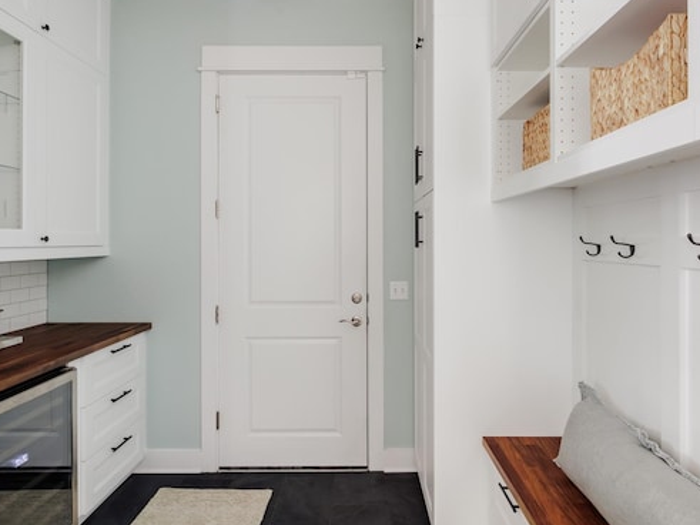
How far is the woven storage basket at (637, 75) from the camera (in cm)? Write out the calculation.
Edge pixels: (685, 13), (591, 138)
Physical size ≈ 33.8 cm
Apparent size = sqrt((685 - 591)^2 + (138 - 13)^2) = 156 px
Focal length ≈ 500 px
Depth = focal length * physical size / apparent size = 500 * 33.8 / 156 = 108.3 cm
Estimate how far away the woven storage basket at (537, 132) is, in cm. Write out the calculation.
Edge pixels: (548, 104), (523, 168)
Physical size ≈ 24.3 cm
Apparent size = sqrt((548 - 523)^2 + (168 - 104)^2) = 69 px
Depth = focal length * physical size / apparent size = 500 * 24.3 / 69 = 176.1 cm
